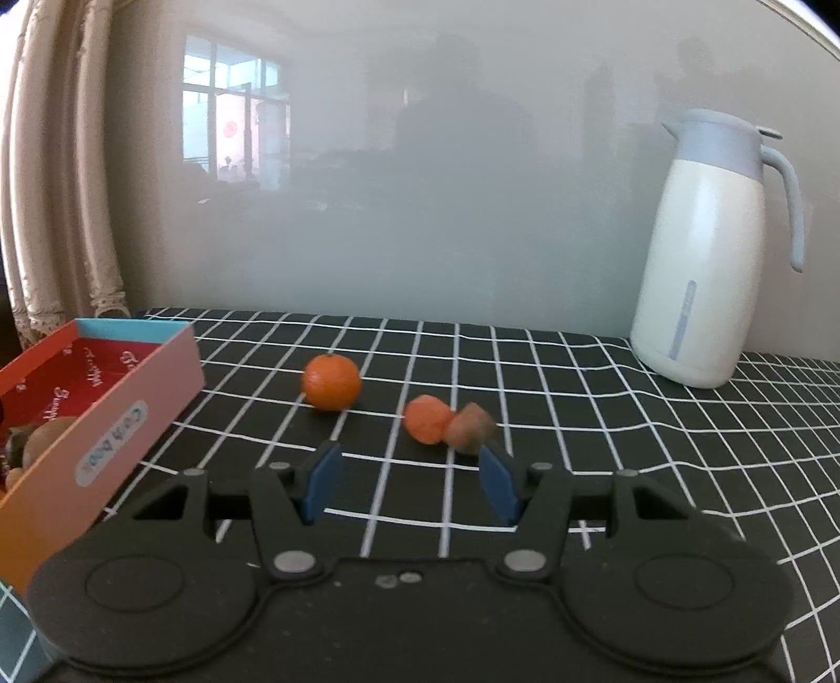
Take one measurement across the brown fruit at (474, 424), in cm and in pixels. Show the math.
True size ≈ 3.0 cm
Opposite edges: (452, 448), (487, 412)
Size in pixels = √((487 - 452)² + (448 - 412)²) = 50 px
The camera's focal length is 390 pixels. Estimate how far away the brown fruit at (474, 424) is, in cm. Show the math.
Distance = focal length · true size / size in pixels = 390 · 3.0 / 50 = 23.4 cm
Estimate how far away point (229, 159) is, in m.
0.386
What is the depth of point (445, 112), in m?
0.342
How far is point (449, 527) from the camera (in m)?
0.187
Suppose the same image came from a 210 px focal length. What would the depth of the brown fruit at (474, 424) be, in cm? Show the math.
Distance = focal length · true size / size in pixels = 210 · 3.0 / 50 = 12.6 cm
